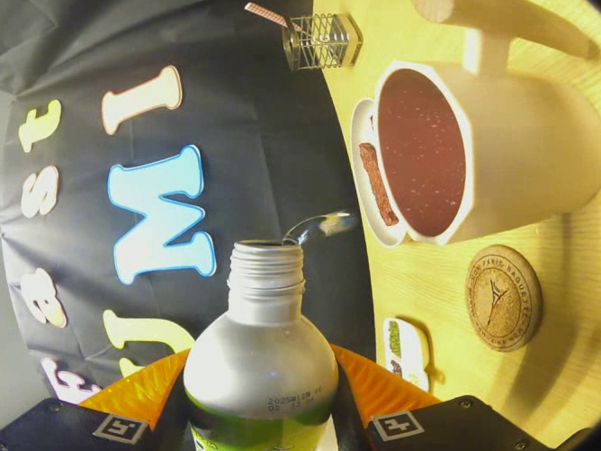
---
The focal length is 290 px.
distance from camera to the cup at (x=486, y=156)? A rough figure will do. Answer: 3 inches
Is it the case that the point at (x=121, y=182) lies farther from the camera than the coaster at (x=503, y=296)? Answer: yes
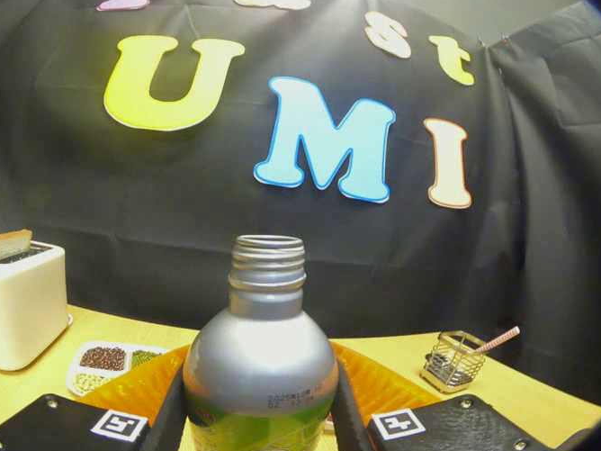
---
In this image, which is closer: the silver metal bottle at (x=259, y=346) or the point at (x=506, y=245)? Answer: the silver metal bottle at (x=259, y=346)
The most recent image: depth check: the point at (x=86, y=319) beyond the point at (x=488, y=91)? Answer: no
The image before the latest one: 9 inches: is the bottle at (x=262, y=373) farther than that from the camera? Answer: no
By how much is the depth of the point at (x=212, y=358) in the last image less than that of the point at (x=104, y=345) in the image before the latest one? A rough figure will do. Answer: 21 inches
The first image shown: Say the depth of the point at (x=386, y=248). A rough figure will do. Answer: 17 inches
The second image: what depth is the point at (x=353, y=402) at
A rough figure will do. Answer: 3 inches
